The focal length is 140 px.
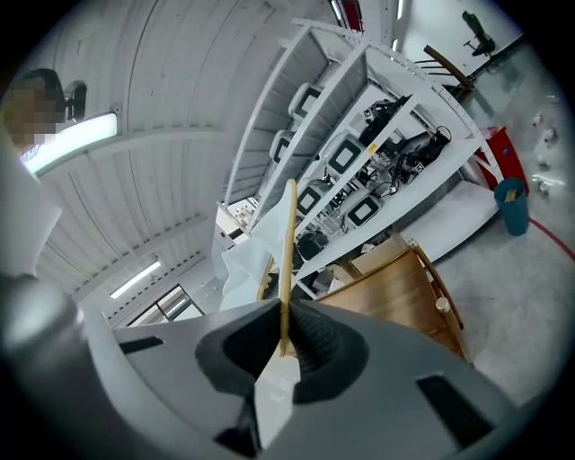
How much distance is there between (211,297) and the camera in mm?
3265

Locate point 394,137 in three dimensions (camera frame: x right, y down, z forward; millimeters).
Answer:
(3435, -3069, 3105)

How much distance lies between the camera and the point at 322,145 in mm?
1252

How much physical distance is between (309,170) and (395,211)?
39.50 inches

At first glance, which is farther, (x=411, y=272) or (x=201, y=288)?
(x=201, y=288)

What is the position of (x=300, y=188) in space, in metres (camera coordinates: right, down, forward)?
(0.112, -0.374, 1.066)

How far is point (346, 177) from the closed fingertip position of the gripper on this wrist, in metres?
0.861

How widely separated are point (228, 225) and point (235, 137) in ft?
14.116

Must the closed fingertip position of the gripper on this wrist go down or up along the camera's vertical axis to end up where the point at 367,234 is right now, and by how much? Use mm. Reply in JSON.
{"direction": "up", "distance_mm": 56}

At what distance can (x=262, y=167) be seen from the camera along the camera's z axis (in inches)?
61.88

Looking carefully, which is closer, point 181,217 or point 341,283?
point 341,283

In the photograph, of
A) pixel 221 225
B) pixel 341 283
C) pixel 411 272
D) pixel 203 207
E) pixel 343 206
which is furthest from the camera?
pixel 221 225

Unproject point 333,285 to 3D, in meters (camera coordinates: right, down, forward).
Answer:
(0.595, 0.644, 1.615)

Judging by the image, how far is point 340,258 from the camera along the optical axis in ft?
4.033

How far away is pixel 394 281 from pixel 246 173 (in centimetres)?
156.0

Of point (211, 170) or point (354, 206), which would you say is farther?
point (211, 170)

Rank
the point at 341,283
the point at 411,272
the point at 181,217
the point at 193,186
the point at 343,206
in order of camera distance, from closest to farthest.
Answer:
1. the point at 411,272
2. the point at 343,206
3. the point at 341,283
4. the point at 193,186
5. the point at 181,217

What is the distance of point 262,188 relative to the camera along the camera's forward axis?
1859mm

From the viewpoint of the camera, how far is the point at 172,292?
10.674 feet

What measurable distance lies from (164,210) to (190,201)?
526mm

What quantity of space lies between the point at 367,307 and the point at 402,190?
94.1cm

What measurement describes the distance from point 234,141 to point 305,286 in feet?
7.566

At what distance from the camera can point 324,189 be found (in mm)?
1034

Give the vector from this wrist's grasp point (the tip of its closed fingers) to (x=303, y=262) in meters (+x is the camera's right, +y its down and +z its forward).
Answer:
(0.231, 0.334, 1.714)

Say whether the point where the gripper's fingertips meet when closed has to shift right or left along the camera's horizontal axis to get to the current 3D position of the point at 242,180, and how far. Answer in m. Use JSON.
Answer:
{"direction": "left", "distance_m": 0.496}

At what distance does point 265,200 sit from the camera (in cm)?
119.3

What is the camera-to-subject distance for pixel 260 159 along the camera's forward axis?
1.392 metres
